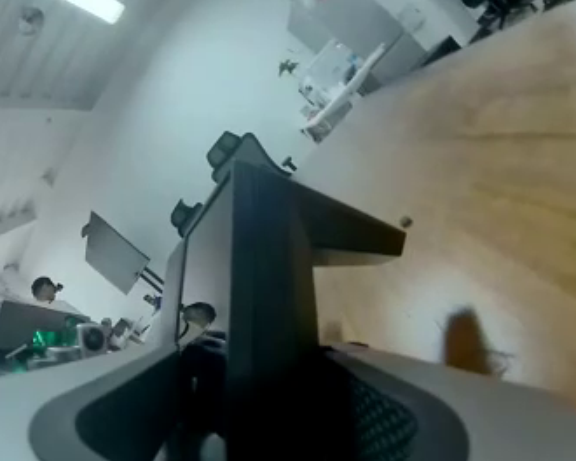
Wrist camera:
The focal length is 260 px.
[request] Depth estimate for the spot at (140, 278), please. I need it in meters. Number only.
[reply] 2.774
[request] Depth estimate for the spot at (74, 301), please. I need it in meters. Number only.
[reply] 3.031
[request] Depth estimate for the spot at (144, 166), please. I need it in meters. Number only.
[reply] 2.450
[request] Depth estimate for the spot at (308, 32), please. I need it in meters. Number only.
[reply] 1.858
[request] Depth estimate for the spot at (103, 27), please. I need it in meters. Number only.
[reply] 1.668
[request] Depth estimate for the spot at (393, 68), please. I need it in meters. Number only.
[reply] 1.755
